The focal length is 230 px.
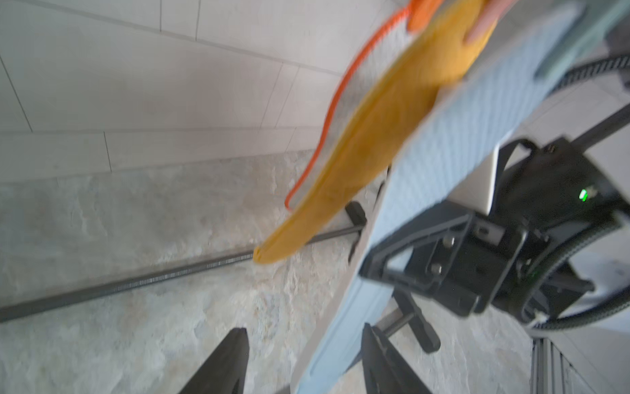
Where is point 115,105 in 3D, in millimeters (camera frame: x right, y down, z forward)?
(-243, -104, 270)

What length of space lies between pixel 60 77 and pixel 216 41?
16.3cm

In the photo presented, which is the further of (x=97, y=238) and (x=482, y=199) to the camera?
(x=97, y=238)

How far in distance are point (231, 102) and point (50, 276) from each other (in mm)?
298

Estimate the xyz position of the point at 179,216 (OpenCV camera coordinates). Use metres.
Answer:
(-0.201, 0.028, 0.329)

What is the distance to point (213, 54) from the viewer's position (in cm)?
29.5

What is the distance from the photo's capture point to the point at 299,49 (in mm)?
365

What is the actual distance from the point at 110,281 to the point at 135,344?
0.07 metres

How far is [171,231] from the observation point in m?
0.31

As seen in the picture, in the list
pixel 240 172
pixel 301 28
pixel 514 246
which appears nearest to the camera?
pixel 514 246

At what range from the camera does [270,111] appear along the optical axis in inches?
16.89

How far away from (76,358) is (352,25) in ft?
1.76

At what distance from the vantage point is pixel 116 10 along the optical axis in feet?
0.70

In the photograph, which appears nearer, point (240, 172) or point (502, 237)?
point (502, 237)

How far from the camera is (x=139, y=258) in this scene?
0.27 meters

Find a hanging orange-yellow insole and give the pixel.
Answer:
(377, 133)

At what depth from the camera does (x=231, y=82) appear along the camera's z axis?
0.34 meters

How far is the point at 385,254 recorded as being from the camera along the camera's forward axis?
12.6 centimetres
